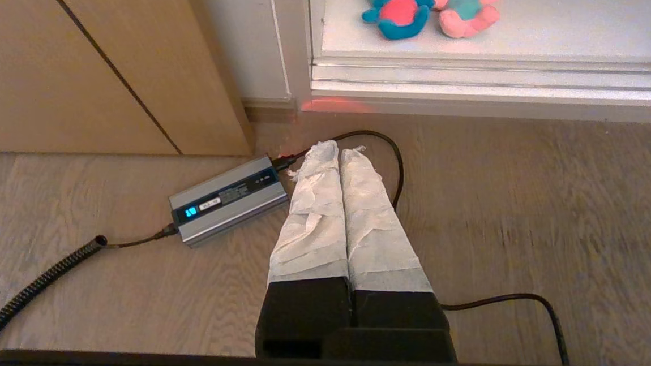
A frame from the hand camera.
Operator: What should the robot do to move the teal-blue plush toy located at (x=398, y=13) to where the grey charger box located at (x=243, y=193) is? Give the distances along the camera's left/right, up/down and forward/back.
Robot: Left by 32.9 cm / down by 38.5 cm / back by 3.9 cm
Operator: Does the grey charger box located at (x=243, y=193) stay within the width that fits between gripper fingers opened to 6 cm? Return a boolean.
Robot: False
